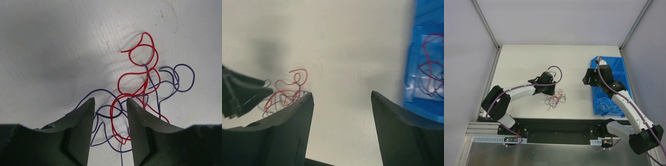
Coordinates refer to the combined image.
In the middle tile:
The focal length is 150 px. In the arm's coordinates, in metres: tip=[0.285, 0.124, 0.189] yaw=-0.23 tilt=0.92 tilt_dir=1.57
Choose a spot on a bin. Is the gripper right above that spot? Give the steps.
Bin: at (433, 30)
Where the gripper would land: (367, 85)
Offset right in the image ≈ 0.120 m
Offset up in the image ≈ 0.099 m
Image right, in the arm's axes = (cos(yaw), sin(yaw)) = (cos(-0.23), sin(-0.23)) = (0.974, -0.228)
Image up, in the arm's axes = (-sin(yaw), cos(yaw)) = (0.228, 0.974)
Move = offset right · image right + offset up · image up = 0.120 · (0.974, -0.228) + 0.099 · (0.228, 0.974) = (0.139, 0.069) m
New position = tip + move = (0.285, 0.124) + (0.139, 0.069) = (0.424, 0.193) m
Length of the move = √(0.139² + 0.069²) = 0.155 m
Lined up (within 0.02 m)? 0.155 ≥ 0.02, so no
